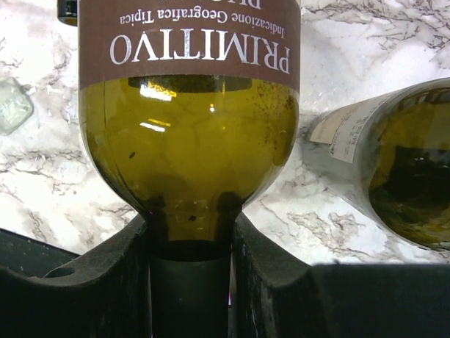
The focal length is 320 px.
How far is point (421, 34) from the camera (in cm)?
29.2
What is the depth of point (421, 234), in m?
0.126
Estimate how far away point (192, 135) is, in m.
0.084
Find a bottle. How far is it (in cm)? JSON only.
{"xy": [398, 149], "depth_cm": 12.3}
